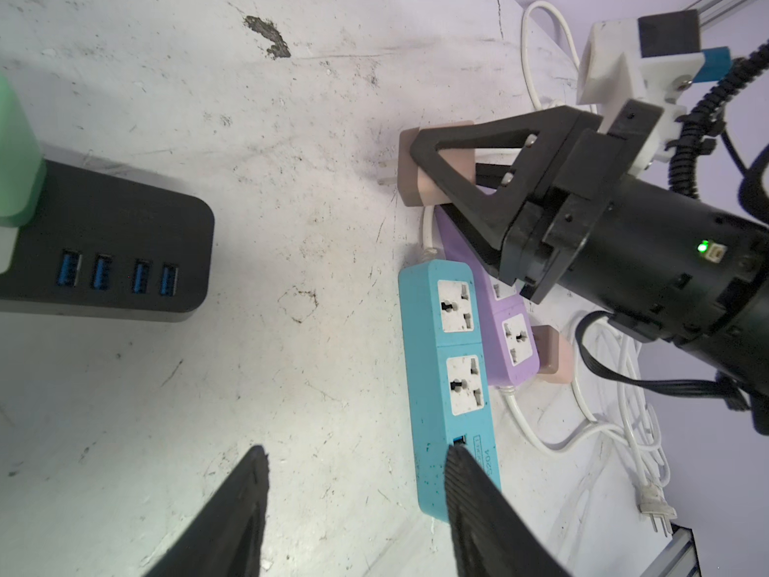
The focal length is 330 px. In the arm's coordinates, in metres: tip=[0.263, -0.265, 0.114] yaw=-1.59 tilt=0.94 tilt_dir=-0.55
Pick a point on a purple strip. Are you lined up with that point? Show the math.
Purple strip: pixel (511, 339)
Where the gripper would land if lowered straight down: (250, 433)
Gap right in the image ≈ 0.192 m
Gap up in the image ≈ 0.056 m
Image right, in the arm's axes = (cos(yaw), sin(yaw)) = (cos(-1.59), sin(-1.59)) = (-0.019, -1.000)
Image up, in the arm's axes = (-sin(yaw), cos(yaw)) = (1.000, -0.019)
Move = gap right × image right + gap up × image up = 0.192 × (-0.019, -1.000) + 0.056 × (1.000, -0.019) = (0.052, -0.193) m
Goal = tip + move = (0.263, -0.265) + (0.052, -0.193) = (0.315, -0.458) m
Distance to move = √(0.052² + (-0.193)²) = 0.200 m
Lined up (within 0.02 m)? 0.200 ≥ 0.02, so no
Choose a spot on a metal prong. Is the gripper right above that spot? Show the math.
Metal prong: pixel (384, 180)
Where the gripper would land if lowered straight down: (250, 433)
Gap right in the image ≈ 0.086 m
Gap up in the image ≈ 0.166 m
Image right, in the arm's axes = (cos(yaw), sin(yaw)) = (cos(-1.59), sin(-1.59)) = (-0.019, -1.000)
Image up, in the arm's axes = (-sin(yaw), cos(yaw)) = (1.000, -0.019)
Move = gap right × image right + gap up × image up = 0.086 × (-0.019, -1.000) + 0.166 × (1.000, -0.019) = (0.164, -0.089) m
Goal = tip + move = (0.263, -0.265) + (0.164, -0.089) = (0.427, -0.354) m
Distance to move = √(0.164² + (-0.089)²) = 0.187 m
Lined up (within 0.02 m)? 0.187 ≥ 0.02, so no
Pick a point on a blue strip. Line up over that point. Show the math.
Blue strip: pixel (450, 369)
Where the gripper would land if lowered straight down: (250, 433)
Gap right in the image ≈ 0.117 m
Gap up in the image ≈ 0.031 m
Image right, in the arm's axes = (cos(yaw), sin(yaw)) = (cos(-1.59), sin(-1.59)) = (-0.019, -1.000)
Image up, in the arm's axes = (-sin(yaw), cos(yaw)) = (1.000, -0.019)
Move = gap right × image right + gap up × image up = 0.117 × (-0.019, -1.000) + 0.031 × (1.000, -0.019) = (0.029, -0.118) m
Goal = tip + move = (0.263, -0.265) + (0.029, -0.118) = (0.292, -0.383) m
Distance to move = √(0.029² + (-0.118)²) = 0.122 m
Lined up before the move (within 0.02 m)? 0.122 ≥ 0.02, so no
